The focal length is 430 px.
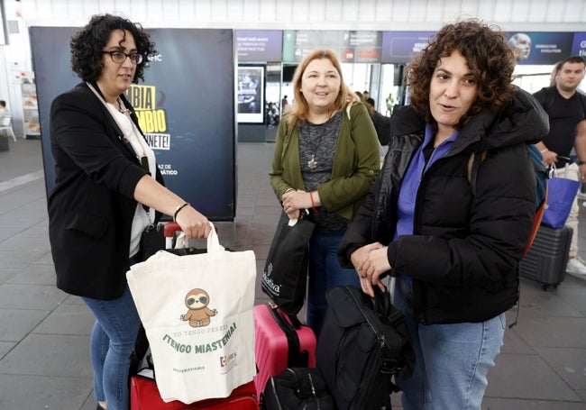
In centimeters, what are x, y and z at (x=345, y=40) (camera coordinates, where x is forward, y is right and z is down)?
(1148, 141, -441)

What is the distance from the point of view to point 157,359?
1314mm

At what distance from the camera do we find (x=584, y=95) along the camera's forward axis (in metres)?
3.90

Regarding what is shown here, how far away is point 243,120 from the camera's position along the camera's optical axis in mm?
13422

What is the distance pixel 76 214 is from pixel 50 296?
2337 millimetres

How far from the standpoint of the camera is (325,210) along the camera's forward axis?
7.04 feet

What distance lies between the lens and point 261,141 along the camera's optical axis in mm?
13773

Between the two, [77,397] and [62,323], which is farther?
[62,323]

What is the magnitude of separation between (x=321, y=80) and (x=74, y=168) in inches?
47.3

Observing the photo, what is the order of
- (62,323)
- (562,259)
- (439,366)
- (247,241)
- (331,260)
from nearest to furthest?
1. (439,366)
2. (331,260)
3. (62,323)
4. (562,259)
5. (247,241)

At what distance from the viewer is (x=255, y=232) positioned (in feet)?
17.0

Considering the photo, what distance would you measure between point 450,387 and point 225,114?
134 inches

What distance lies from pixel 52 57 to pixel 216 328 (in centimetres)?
345

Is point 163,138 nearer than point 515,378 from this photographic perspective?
No

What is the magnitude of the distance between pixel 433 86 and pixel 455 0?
11.6m

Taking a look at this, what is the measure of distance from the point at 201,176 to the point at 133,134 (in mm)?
2656

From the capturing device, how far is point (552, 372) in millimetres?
2598

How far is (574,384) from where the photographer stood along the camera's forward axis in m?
2.48

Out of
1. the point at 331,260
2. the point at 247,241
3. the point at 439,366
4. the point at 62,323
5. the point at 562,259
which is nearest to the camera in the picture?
the point at 439,366

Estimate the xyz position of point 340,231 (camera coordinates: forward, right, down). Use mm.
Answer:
(2193, 242, 133)

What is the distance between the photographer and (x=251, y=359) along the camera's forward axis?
1446mm

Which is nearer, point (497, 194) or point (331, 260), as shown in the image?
point (497, 194)

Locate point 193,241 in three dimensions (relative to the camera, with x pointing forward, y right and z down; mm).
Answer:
(3854, -893, 331)
